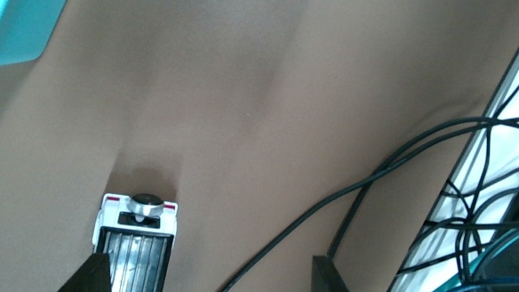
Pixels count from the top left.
Question: What is the current distance between the fingertips and the white jeep toy at (135,265)? I need it in millimeters. Just the number.
Answer: 84

